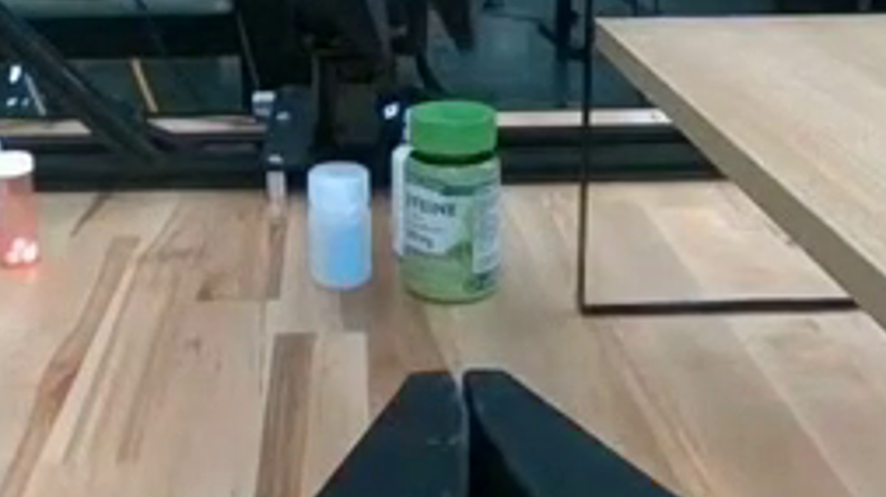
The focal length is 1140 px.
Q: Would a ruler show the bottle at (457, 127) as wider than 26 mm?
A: Yes
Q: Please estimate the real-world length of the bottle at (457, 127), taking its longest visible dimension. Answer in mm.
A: 99 mm end to end.
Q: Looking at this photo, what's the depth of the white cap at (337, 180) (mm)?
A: Close to 587 mm.
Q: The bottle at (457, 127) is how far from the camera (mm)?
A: The bottle at (457, 127) sits about 551 mm away.
